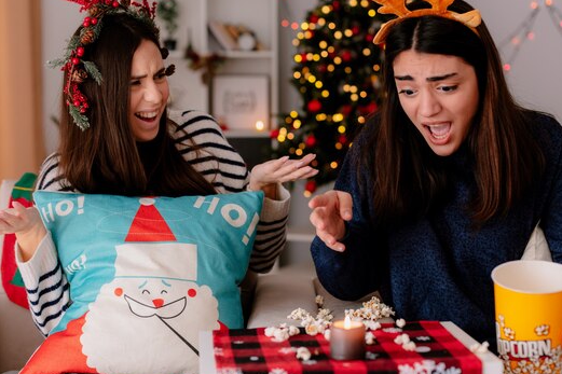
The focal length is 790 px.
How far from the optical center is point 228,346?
1125 millimetres

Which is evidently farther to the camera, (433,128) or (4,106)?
(4,106)

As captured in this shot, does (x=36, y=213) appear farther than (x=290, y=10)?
No

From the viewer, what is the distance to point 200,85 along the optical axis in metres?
4.56

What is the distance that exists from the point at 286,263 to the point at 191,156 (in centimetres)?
266

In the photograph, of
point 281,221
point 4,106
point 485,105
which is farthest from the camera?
point 4,106

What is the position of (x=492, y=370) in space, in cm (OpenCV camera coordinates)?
(29, 25, 105)

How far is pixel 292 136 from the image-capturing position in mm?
4061

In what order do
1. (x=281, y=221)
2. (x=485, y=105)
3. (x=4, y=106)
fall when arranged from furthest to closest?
(x=4, y=106), (x=281, y=221), (x=485, y=105)

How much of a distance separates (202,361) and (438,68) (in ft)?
2.49

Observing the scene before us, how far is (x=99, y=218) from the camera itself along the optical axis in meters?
1.67

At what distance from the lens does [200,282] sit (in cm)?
162

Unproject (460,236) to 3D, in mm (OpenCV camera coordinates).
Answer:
(375, 104, 1636)

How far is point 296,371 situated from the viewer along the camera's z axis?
3.35ft

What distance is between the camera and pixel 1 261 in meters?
2.04

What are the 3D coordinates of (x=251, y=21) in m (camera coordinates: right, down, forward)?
(-0.17, -0.97, 4.56)

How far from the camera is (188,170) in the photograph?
1.88m

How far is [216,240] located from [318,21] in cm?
252

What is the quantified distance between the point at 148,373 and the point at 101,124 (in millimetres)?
605

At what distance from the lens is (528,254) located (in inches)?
61.3

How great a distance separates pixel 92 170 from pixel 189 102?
109 inches

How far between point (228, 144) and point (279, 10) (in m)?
2.75

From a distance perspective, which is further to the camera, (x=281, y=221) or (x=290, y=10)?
(x=290, y=10)
